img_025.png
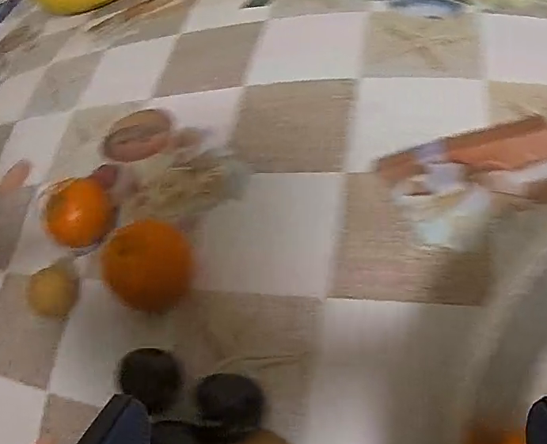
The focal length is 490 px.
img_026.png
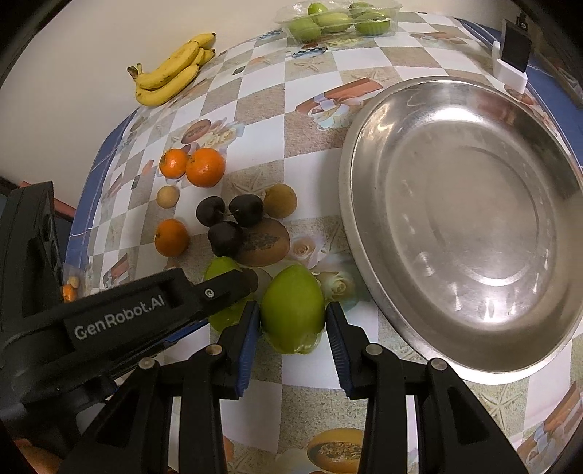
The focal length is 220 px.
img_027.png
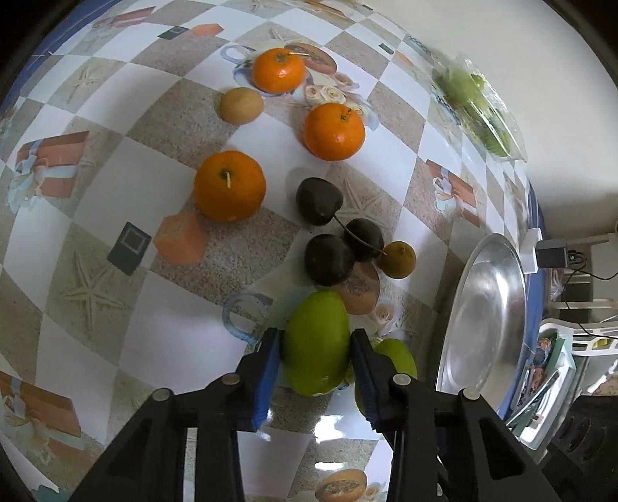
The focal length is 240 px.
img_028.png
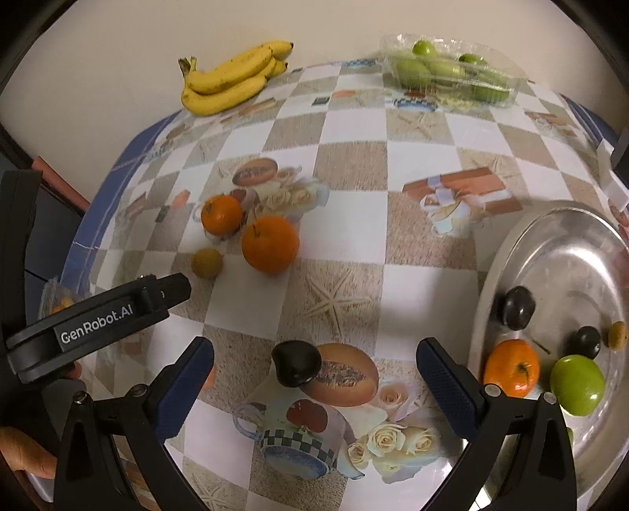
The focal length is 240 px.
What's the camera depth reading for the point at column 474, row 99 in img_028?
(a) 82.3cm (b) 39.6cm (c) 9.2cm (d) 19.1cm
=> d
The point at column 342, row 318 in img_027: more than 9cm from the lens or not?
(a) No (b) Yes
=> b
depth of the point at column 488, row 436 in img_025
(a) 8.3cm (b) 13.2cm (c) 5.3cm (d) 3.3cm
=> b
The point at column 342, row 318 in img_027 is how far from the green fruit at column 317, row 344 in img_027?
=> 1.8cm
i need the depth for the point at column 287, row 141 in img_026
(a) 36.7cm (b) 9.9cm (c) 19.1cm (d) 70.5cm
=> c
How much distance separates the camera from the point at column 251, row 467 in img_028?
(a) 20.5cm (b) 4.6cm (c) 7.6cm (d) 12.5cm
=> d
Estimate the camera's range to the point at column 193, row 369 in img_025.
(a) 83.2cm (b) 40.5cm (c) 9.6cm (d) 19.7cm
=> d
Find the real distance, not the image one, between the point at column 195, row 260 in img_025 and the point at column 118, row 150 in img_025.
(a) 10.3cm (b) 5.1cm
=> a
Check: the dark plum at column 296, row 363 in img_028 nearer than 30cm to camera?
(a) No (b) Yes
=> b
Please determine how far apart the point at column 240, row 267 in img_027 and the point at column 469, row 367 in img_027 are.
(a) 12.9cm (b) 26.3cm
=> b
